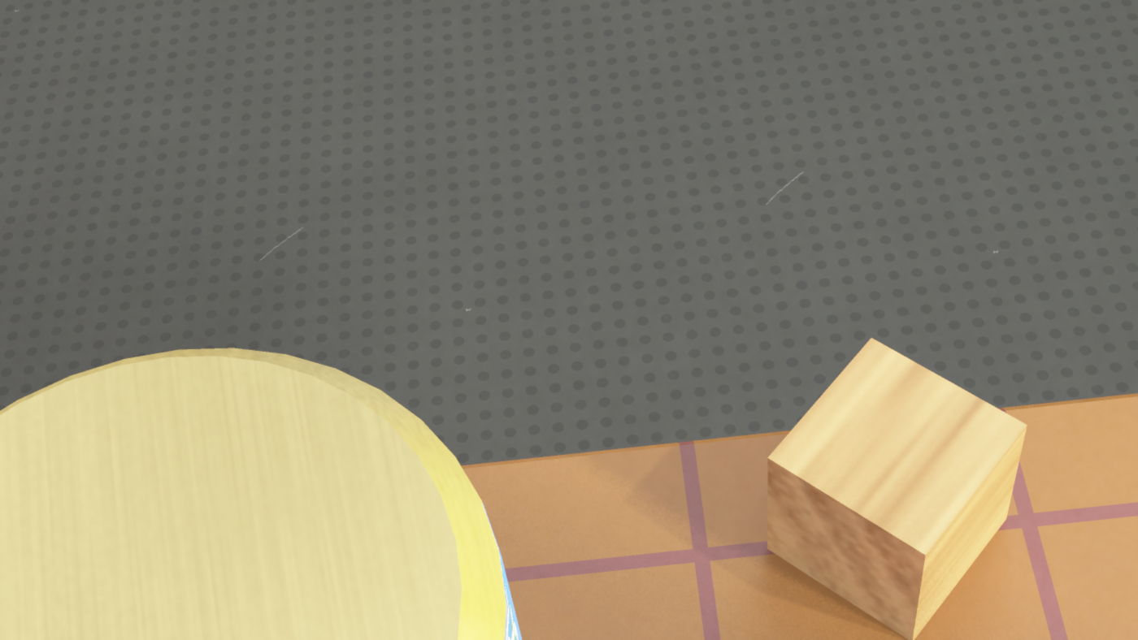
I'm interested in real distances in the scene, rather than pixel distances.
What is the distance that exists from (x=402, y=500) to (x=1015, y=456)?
0.133 metres

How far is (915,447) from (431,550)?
4.68 inches

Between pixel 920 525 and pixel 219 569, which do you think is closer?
pixel 219 569

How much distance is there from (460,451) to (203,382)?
35.20 inches

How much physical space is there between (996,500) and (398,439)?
0.437 feet

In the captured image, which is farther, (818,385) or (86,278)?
(86,278)

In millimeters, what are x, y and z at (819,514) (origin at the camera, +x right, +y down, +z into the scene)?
(40, 31, 275)

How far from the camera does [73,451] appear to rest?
187mm

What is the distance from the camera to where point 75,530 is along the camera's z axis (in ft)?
0.594

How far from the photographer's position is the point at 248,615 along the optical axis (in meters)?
0.173

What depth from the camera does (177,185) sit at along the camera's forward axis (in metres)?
1.243

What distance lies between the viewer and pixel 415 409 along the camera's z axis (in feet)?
3.624

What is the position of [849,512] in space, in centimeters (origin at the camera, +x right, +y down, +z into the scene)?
(4.4, 3.0, 26.8)

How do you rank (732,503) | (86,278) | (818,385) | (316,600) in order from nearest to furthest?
(316,600)
(732,503)
(818,385)
(86,278)

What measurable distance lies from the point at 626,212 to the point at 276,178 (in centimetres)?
25.7

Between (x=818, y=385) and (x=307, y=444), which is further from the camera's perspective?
(x=818, y=385)

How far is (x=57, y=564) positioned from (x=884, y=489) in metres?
0.136

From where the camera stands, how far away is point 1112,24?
4.121ft

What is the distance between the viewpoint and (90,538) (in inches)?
7.10

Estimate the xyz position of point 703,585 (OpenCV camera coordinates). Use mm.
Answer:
(23, 46, 294)

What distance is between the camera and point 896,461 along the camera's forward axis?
271mm

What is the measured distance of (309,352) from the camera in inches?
44.89

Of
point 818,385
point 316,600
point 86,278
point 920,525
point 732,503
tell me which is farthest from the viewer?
point 86,278
